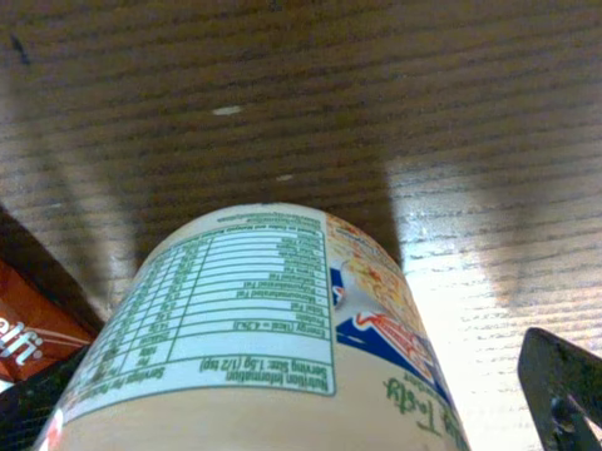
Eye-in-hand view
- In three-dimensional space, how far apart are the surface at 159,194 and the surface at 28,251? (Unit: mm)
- Roughly 35 mm in a straight line.
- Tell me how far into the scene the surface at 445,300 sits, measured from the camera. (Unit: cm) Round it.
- Roughly 10 cm.
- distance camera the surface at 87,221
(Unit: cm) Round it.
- The surface at 87,221 sits about 9 cm away.
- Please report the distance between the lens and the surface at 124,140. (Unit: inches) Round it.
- I'd estimate 3 in.
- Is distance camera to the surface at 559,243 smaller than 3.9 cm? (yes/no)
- no
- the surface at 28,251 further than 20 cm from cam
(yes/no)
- no
